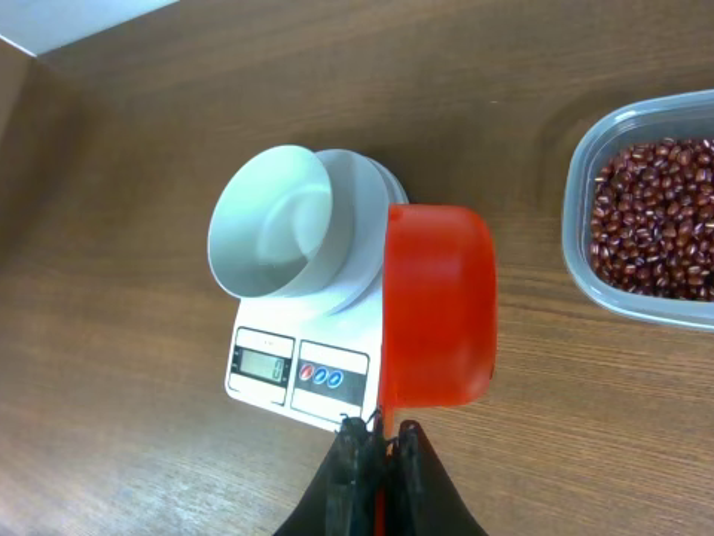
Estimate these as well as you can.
The distance between the camera and the small white digital scale at (287, 371) comes out to 39.9 centimeters.
The distance between the camera and the spot at pixel (69, 96) comes out to 83.6 centimeters.
The distance between the camera and the spot at pixel (600, 183) comes out to 26.4 centimeters.
